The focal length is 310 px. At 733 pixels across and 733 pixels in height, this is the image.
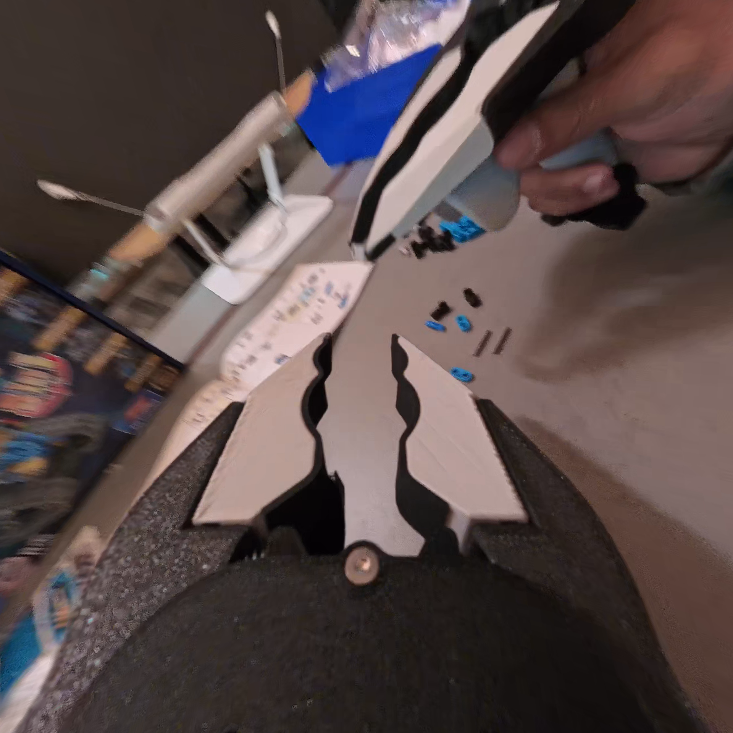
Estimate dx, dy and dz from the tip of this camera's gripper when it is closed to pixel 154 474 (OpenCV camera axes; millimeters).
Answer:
(-212, 123, 155)

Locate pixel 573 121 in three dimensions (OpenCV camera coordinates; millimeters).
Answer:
(82, -98, 122)

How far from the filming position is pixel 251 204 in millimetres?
2461

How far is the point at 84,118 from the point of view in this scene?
29.8cm

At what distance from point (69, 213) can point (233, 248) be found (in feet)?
0.86

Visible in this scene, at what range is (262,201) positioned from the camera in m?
2.52

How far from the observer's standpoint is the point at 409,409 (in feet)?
0.35

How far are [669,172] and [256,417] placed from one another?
23.7cm

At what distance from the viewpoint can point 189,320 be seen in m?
0.49

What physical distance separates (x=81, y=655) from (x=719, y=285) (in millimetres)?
292

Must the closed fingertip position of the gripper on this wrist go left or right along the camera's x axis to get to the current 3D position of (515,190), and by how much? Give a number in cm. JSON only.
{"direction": "right", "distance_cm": 7.1}

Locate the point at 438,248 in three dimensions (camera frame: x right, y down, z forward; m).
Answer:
(0.070, -0.115, 0.300)

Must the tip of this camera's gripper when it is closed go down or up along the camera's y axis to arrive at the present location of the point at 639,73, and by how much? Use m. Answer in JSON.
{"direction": "up", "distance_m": 0.098}

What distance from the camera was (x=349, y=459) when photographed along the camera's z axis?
8.90 inches

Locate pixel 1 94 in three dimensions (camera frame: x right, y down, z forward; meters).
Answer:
(-0.325, -0.243, 0.274)

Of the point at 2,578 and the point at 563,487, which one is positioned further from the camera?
the point at 2,578

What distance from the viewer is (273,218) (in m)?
0.54

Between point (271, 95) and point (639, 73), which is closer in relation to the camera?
point (639, 73)

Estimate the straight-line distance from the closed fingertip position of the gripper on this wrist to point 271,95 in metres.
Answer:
0.37

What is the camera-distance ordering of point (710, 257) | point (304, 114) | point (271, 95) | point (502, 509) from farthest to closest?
point (304, 114), point (271, 95), point (710, 257), point (502, 509)

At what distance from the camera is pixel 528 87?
107 millimetres

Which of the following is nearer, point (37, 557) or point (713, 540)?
point (713, 540)

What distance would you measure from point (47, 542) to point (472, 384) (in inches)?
18.41

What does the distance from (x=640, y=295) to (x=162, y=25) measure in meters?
0.50

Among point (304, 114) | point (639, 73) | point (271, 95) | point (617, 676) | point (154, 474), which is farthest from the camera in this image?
point (304, 114)

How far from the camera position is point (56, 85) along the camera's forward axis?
0.29 metres

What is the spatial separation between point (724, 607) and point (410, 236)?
1.102 feet
